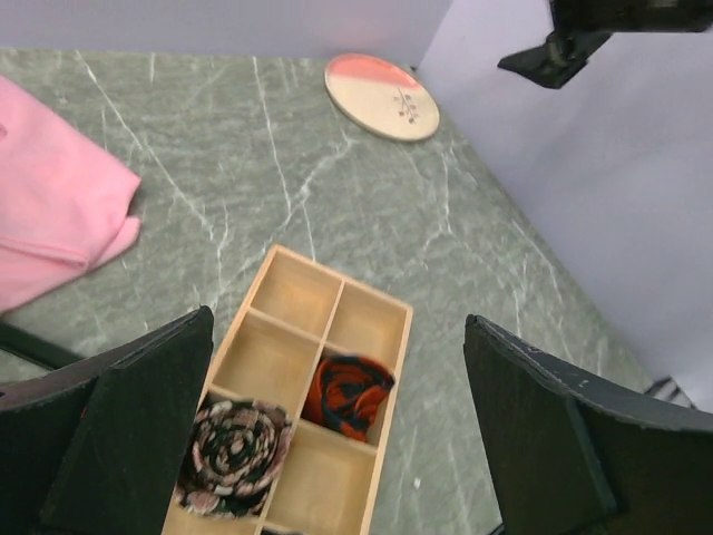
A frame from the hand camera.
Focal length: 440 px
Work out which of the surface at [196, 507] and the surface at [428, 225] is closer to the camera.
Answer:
surface at [196, 507]
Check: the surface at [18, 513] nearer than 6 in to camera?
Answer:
Yes.
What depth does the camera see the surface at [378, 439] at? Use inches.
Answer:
14
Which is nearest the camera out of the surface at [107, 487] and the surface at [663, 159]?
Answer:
surface at [107, 487]
